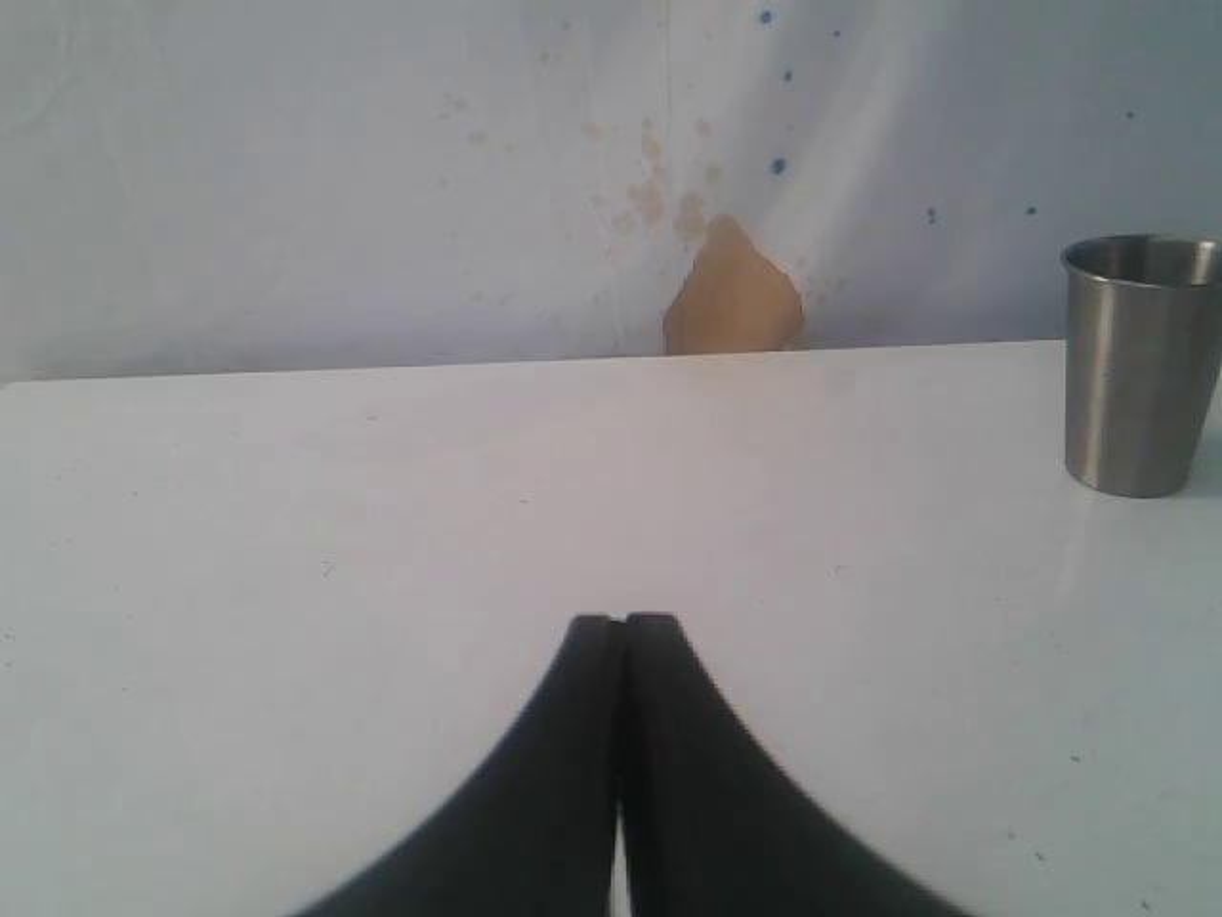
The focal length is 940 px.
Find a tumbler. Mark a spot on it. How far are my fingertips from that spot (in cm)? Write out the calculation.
Where the fingertips would meet: pixel (621, 667), depth ≈ 12.0 cm
Tumbler: pixel (1138, 362), depth ≈ 46.4 cm
Ahead = object depth - fingertip depth = 46.4 - 12.0 = 34.4 cm
Right of the fingertips ≈ 25.7 cm
Down from the fingertips ≈ -5.9 cm
Distance = sqrt(ahead^2 + right^2 + down^2) = sqrt(34.4^2 + 25.7^2 + (-5.9)^2) = 43.3 cm
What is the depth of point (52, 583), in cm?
49.1
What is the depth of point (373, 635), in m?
0.432
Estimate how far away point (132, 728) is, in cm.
38.7
